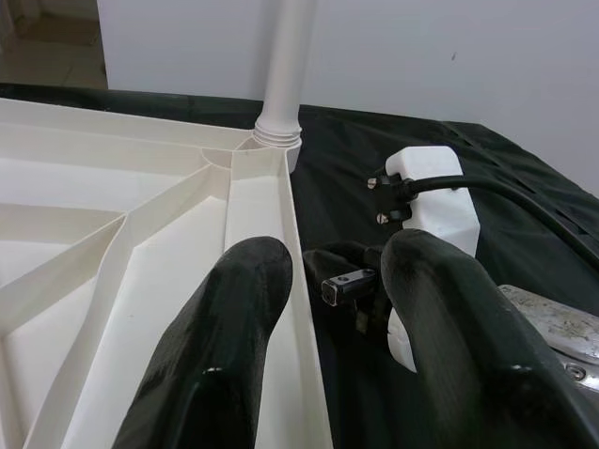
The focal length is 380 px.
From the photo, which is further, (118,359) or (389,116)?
(389,116)

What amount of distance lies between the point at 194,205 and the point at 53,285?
5.29 inches

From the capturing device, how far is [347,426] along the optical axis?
0.635 feet

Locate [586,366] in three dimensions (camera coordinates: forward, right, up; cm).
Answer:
(13.8, 10.5, -5.2)

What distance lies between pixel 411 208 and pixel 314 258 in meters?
0.084

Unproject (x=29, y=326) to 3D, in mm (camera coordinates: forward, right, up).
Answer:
(195, -137, -52)

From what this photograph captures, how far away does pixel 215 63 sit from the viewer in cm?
49.7

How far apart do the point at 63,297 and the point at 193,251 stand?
0.276 ft

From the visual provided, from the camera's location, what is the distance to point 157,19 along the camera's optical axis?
0.458 metres

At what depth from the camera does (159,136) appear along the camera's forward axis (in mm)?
335

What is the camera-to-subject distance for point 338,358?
22.8cm

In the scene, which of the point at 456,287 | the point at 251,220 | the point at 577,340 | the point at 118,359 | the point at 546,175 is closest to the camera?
the point at 456,287

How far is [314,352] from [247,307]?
0.144 meters

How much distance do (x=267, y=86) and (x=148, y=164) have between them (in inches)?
6.32

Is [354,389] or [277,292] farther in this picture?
[354,389]

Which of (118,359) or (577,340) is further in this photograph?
(118,359)

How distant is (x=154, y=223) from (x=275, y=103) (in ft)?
0.658

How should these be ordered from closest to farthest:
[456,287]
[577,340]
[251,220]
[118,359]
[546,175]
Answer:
[456,287] < [577,340] < [118,359] < [251,220] < [546,175]

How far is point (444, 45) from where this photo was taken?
569mm

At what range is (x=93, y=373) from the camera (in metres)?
0.182

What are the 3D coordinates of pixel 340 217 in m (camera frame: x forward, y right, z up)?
(0.364, 0.040, 0.007)

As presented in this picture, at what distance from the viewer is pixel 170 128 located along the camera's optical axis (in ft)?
1.102

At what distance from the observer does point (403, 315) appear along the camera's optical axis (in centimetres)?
8.7
